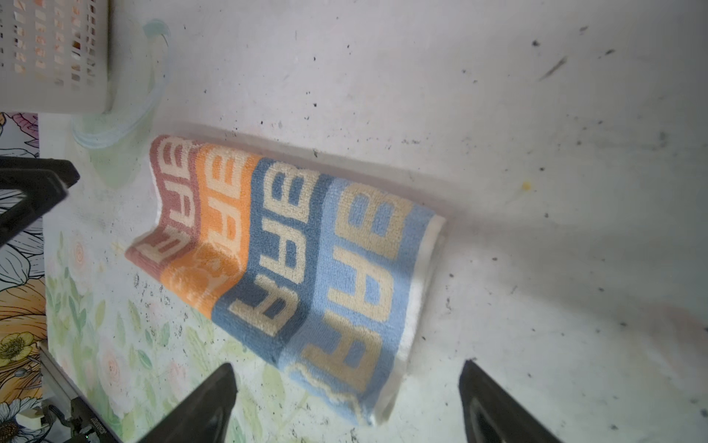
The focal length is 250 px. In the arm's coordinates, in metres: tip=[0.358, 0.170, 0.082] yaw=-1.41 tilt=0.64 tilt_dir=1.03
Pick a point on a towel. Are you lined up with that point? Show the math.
Towel: pixel (296, 254)
Going straight down, the gripper lands at: (392, 321)
Error right in the picture ≈ -0.068 m
Error up in the picture ≈ 0.033 m
Picture right, in the arm's axes = (cos(yaw), sin(yaw)) = (cos(-1.41), sin(-1.41)) = (0.160, -0.987)
Picture up, in the arm's axes = (-sin(yaw), cos(yaw)) = (0.987, 0.160)
Move = error right × picture right + error up × picture up = -0.068 × (0.160, -0.987) + 0.033 × (0.987, 0.160) = (0.022, 0.072) m
Goal = tip + move = (0.358, 0.170) + (0.022, 0.072) = (0.380, 0.242) m
Distance to move = √(0.022² + 0.072²) = 0.075 m
Lined up (within 0.02 m)? 0.075 ≥ 0.02, so no
